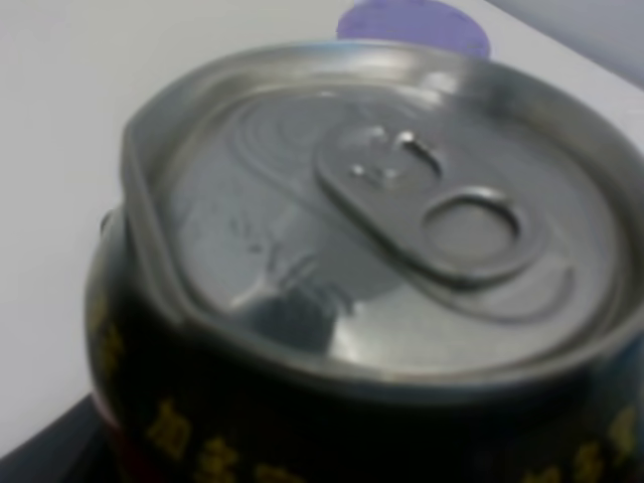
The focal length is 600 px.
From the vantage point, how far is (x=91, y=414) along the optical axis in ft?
0.294

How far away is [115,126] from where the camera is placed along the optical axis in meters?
0.305

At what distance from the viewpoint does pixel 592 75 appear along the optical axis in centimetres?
38.2

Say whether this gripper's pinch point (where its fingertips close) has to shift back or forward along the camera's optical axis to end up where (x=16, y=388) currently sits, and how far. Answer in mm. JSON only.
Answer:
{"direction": "forward", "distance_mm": 93}

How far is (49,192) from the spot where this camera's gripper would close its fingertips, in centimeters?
20.5

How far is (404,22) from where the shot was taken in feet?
0.956

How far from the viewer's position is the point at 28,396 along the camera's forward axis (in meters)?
0.211

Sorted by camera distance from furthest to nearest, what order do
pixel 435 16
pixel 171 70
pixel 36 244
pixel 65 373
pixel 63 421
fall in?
1. pixel 171 70
2. pixel 435 16
3. pixel 36 244
4. pixel 65 373
5. pixel 63 421

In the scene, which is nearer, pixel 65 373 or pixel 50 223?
pixel 65 373

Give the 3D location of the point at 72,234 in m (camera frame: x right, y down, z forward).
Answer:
(-0.104, -0.004, 0.258)

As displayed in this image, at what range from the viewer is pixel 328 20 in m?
0.390

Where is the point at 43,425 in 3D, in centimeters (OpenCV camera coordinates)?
(-9.3, 6.0, 20.5)

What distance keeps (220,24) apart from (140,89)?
0.080 m

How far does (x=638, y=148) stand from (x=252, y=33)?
0.762 feet

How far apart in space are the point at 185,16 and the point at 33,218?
179 mm

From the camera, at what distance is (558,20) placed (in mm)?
400

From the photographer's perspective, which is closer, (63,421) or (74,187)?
(63,421)

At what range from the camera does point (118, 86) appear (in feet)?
1.070

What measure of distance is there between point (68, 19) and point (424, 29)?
213 mm

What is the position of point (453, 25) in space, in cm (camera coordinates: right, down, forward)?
(6.4, -10.6, 29.6)

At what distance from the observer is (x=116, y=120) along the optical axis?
30.8 centimetres

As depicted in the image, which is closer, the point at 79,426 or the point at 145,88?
the point at 79,426

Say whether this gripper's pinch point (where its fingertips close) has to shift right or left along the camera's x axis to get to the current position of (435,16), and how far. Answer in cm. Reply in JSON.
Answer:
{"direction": "right", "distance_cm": 5.1}

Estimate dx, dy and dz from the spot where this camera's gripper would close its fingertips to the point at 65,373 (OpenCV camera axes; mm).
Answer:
(-95, 15, 99)

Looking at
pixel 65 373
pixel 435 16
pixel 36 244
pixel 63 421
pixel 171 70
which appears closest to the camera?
pixel 63 421

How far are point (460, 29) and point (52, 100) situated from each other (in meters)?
0.207

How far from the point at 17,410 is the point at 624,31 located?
1.245 feet
